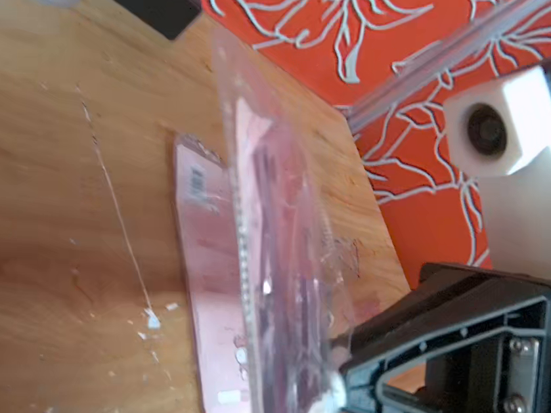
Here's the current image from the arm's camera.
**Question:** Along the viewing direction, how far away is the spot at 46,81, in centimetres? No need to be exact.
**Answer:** Roughly 31 centimetres.

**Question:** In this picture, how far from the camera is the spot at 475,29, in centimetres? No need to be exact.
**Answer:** 82 centimetres from the camera.

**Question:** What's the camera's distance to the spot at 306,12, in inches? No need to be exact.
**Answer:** Its depth is about 27 inches.

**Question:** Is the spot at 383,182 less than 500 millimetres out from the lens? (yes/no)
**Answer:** no

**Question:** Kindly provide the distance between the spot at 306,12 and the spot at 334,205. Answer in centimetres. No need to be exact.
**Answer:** Around 27 centimetres.

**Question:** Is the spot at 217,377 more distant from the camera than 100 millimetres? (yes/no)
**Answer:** yes

